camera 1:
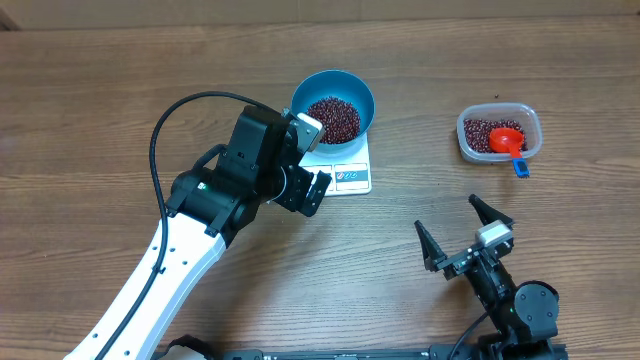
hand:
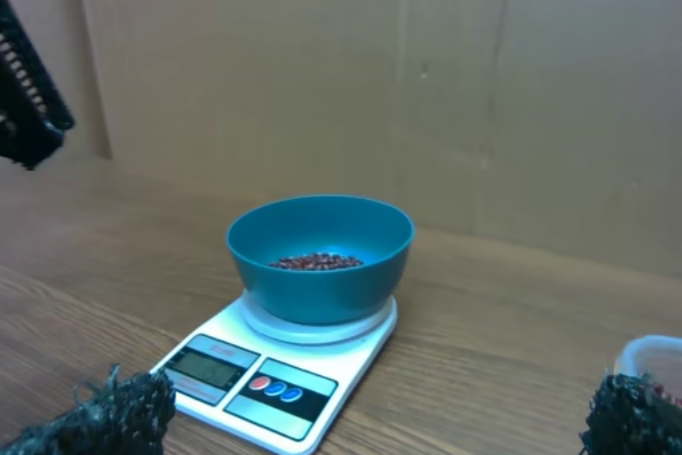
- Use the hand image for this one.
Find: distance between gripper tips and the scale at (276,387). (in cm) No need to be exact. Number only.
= 26
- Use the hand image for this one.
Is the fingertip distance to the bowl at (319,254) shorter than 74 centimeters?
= yes
